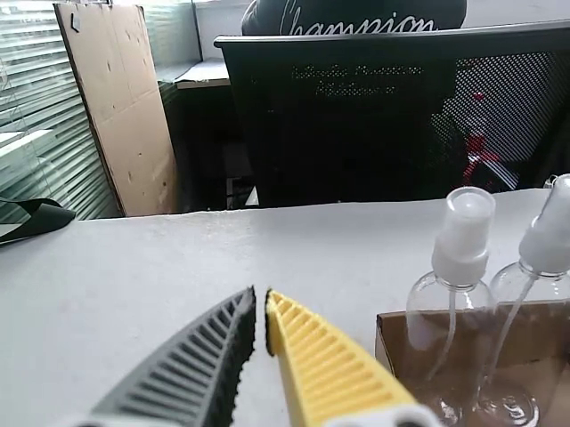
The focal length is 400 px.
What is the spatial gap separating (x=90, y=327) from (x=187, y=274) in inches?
4.13

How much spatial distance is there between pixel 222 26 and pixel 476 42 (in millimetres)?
2397

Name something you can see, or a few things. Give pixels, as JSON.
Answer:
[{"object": "bottles", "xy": [427, 298]}]

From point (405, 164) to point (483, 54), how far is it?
0.649 feet

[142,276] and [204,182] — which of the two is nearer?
[142,276]

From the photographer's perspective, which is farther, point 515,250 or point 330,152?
point 330,152

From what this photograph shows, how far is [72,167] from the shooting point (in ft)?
4.013

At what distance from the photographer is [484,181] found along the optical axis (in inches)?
27.38

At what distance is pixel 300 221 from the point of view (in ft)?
1.709

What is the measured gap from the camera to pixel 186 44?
236.5cm

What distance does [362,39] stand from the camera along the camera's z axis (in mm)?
546

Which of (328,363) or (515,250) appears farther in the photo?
(515,250)

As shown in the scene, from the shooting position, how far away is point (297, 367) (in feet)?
0.340

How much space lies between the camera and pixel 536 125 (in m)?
0.626

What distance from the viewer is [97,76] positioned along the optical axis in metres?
1.307

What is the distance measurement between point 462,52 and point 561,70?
0.460 feet

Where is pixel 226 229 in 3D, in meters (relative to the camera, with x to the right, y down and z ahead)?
(-0.073, 0.017, 0.514)

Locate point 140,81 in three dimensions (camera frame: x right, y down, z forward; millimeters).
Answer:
(-570, -536, 1607)
